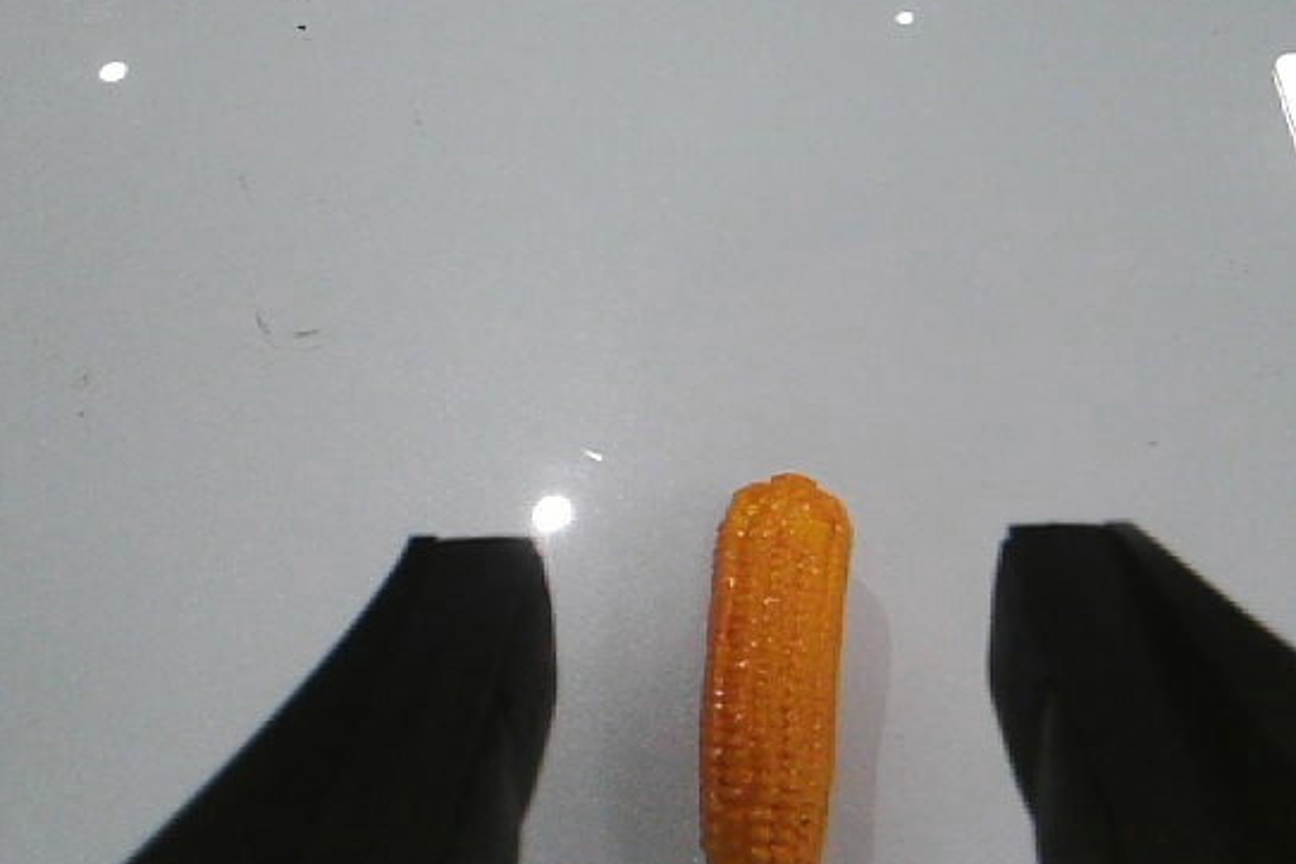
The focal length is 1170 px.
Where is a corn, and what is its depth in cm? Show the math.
Location: (786, 535)
Edge pixels: (704, 683), (835, 692)
Apparent size = √((835 − 704)² + (692 − 683)²) = 131 px
Physical size ≈ 3.9 cm
Distance from the camera = focal length × physical size / apparent size = 1170 × 3.9 / 131 = 34.8 cm
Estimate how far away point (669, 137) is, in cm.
56.9
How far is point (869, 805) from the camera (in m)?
0.366
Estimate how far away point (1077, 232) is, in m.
0.512
